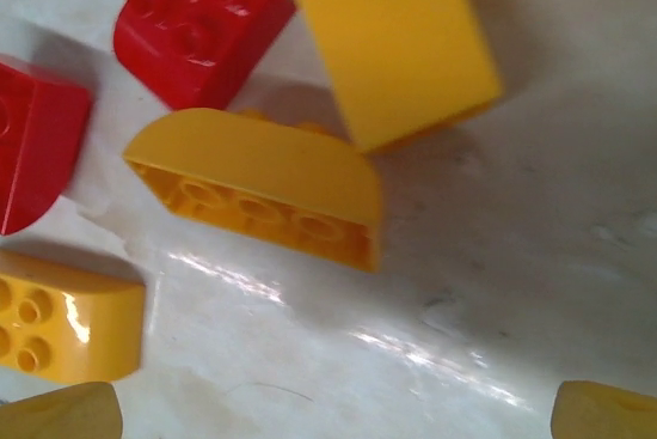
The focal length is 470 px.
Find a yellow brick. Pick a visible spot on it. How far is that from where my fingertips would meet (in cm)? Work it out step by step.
Where the fingertips would meet: at (337, 405), depth ≈ 9.3 cm
Yellow brick: at (388, 13), depth ≈ 9.6 cm
Forward = object depth − fingertip depth = 9.6 − 9.3 = 0.3 cm
Right of the fingertips ≈ 1.0 cm
Down from the fingertips ≈ -7.9 cm
Distance = √(forward² + right² + down²) = √(0.3² + 1.0² + (-7.9)²) = 8.0 cm
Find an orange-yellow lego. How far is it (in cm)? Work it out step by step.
Location: (51, 321)
Edge pixels: (39, 376), (66, 267)
Apparent size = √((66 − 39)² + (376 − 267)²) = 112 px
Actual size ≈ 3.5 cm
Depth = focal length × actual size ÷ apparent size = 470 × 3.5 ÷ 112 = 14.7 cm
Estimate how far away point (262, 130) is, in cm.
11.0
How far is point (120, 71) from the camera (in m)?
0.148
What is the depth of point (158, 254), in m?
0.155
